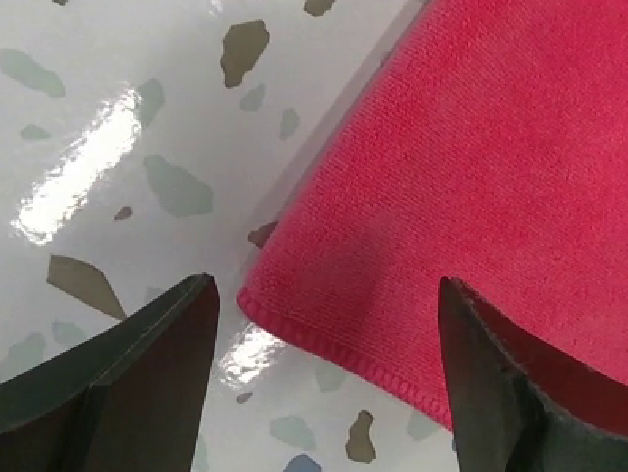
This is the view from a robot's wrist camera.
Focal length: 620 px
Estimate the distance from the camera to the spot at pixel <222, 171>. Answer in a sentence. Looking through the camera, the spot at pixel <222, 171> is about 17.2 cm away.
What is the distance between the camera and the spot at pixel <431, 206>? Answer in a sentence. Seen from the camera, the spot at pixel <431, 206> lies at a depth of 17.4 cm.
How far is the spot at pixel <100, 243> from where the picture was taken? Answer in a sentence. The spot at pixel <100, 243> appears at a camera distance of 17.5 cm.
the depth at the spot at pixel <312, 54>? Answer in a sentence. The depth of the spot at pixel <312, 54> is 16.5 cm.
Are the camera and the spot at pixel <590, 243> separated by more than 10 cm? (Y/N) Y
